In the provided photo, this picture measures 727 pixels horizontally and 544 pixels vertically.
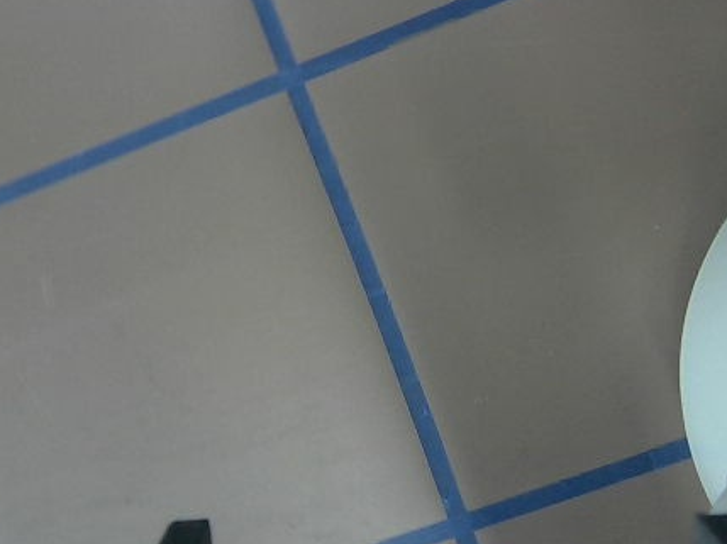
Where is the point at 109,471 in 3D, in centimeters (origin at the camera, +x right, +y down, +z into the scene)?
(-13.1, 10.3, 41.2)

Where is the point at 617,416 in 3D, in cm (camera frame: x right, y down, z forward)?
(12.2, 6.9, 37.6)

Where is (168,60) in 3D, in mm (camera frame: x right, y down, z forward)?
(-100, -109, 405)

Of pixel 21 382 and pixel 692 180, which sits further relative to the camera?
pixel 21 382

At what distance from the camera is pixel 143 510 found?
16.15 inches

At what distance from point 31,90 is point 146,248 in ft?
0.343

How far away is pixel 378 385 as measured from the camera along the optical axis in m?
0.392

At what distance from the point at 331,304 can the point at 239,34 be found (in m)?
0.145

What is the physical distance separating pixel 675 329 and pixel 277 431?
7.94 inches

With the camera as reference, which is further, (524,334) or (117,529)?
(117,529)

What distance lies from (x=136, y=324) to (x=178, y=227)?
0.179 feet

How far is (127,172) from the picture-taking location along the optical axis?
0.409 meters

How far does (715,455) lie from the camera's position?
0.302 m

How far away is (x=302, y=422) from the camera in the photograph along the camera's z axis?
0.398 meters

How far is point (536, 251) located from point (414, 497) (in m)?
0.135

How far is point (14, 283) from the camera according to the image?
1.372ft

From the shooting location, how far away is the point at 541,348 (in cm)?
38.0

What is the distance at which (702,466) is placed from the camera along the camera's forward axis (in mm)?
320

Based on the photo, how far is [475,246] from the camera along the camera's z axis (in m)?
0.384

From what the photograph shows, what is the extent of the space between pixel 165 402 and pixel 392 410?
0.384 ft

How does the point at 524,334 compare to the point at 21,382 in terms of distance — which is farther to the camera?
the point at 21,382
